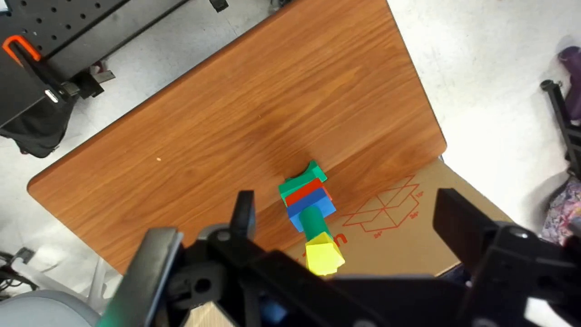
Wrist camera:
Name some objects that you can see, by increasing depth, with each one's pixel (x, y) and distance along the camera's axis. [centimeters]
- yellow block: [323, 257], 35.6 cm
- green cylinder block: [312, 219], 43.1 cm
- blue block: [318, 197], 45.1 cm
- red block: [293, 198], 48.8 cm
- cardboard box: [392, 232], 54.9 cm
- purple object: [566, 206], 156.4 cm

